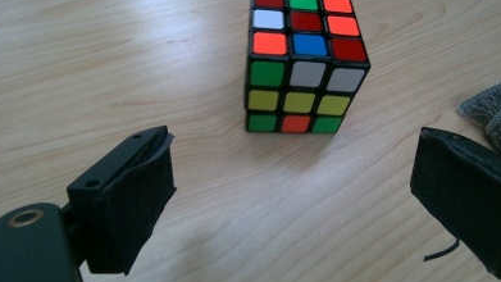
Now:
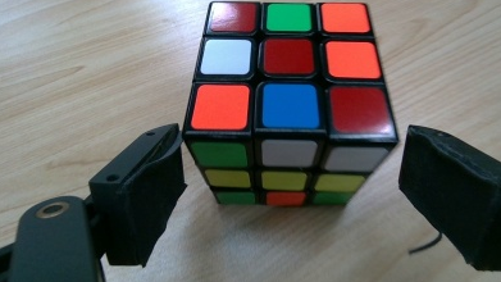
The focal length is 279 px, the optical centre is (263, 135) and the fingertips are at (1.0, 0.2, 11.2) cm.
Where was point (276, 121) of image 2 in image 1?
[301, 52]
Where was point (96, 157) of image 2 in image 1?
[151, 100]
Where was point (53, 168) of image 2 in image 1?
[117, 106]
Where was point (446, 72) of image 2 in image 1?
[400, 58]
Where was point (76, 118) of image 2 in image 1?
[130, 74]
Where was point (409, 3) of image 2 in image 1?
[375, 12]
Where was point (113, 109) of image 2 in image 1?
[159, 69]
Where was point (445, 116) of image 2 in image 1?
[399, 85]
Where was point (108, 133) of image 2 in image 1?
[158, 85]
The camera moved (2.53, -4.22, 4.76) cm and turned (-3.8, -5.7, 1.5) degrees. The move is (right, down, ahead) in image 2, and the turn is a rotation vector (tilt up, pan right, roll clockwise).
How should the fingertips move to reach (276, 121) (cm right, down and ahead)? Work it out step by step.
In image 1: (301, 52)
Lens distortion: small
With the camera's turn undone = (301, 52) rotated by (3.8, 5.7, -1.5) degrees = (328, 28)
Parallax in y = 28 − 121 = -93 px
Pixels from centre = 28 − 135 = -107 px
Depth = (focal length × move down − pixels from centre × move ahead) ÷ parallax = (279 × (-4.22) − (-107) × 4.76) ÷ (-93) = (-1177.38 − (-509.32)) ÷ (-93) = -668.06 ÷ (-93) = 7.2 cm
Right of the camera = (x − centre x) × depth ÷ focal length = (276 − 263) × 7.2 ÷ 279 = 0.3 cm
Down from the camera = (y − centre y) × depth ÷ focal length = (121 − 135) × 7.2 ÷ 279 = -0.4 cm
Offset = (right, down, depth) − fingertips = (0.3, -0.4, 7.2) − (1.0, 0.2, 11.2) = (-0.7, -0.6, -4.0) cm
Between the fingers? maybe
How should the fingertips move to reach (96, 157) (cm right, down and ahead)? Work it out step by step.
In image 1: (151, 100)
Lens distortion: small
With the camera's turn undone = (151, 100) rotated by (3.8, 5.7, -1.5) degrees = (180, 85)
Parallax in x = 180 − 96 = 84 px
Pixels from centre = 180 − 263 = -83 px
Depth = (focal length × move right − pixels from centre × move ahead) ÷ parallax = (279 × 2.53 − (-83) × 4.76) ÷ 84 = (705.87 − (-395.08)) ÷ 84 = 1100.95 ÷ 84 = 13.1 cm
Right of the camera = (x − centre x) × depth ÷ focal length = (96 − 263) × 13.1 ÷ 279 = -7.8 cm
Down from the camera = (y − centre y) × depth ÷ focal length = (157 − 135) × 13.1 ÷ 279 = 1.0 cm
Offset = (right, down, depth) − fingertips = (-7.8, 1.0, 13.1) − (1.0, 0.2, 11.2) = (-8.8, 0.8, 1.9) cm
Between the fingers? no
